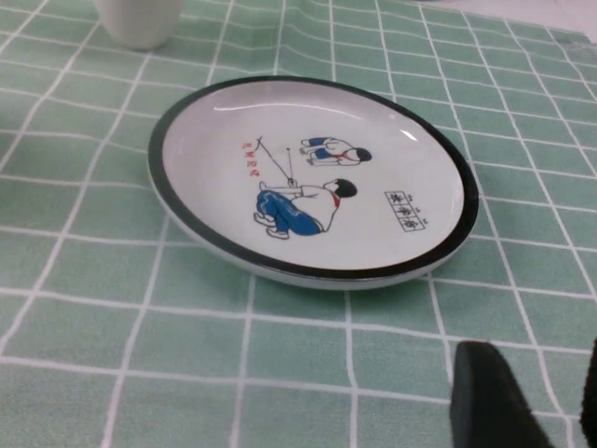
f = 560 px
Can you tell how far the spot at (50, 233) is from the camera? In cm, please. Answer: 29.6
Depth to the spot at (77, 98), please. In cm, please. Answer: 38.8
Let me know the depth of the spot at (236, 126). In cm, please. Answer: 37.5
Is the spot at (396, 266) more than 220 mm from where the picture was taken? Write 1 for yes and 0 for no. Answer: 1
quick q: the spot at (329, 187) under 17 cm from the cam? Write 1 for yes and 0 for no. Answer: 0
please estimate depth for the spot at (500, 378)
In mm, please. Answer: 91
